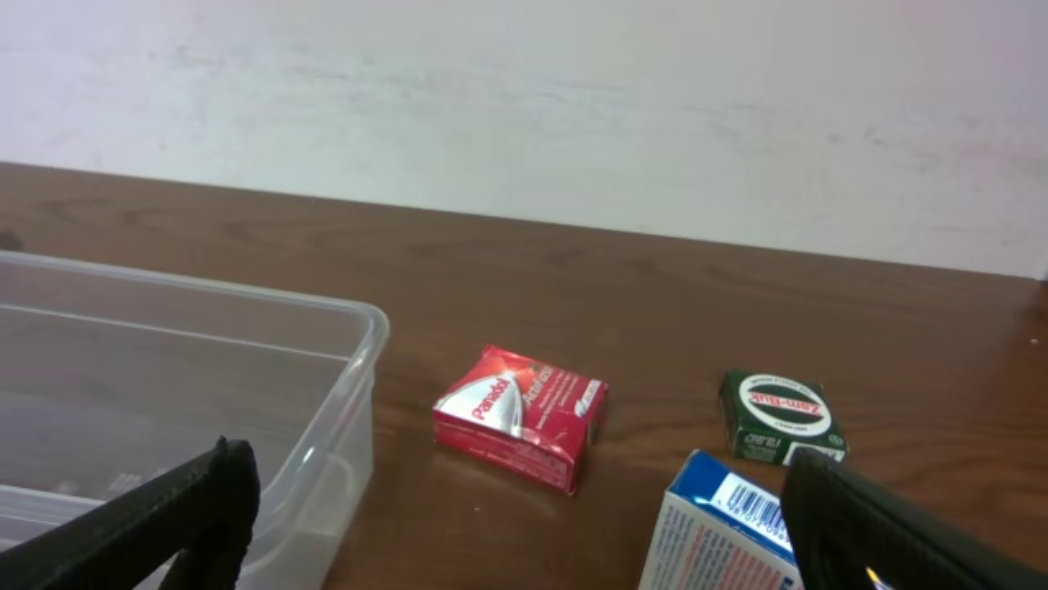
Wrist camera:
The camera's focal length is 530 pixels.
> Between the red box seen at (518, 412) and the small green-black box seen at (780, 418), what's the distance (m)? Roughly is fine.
Close to 0.16m.
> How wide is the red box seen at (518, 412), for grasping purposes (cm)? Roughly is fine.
I'd say 9cm.
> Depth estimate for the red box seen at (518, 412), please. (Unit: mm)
That's 300mm.
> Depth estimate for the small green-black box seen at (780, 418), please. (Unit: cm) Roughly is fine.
Looks like 32cm.
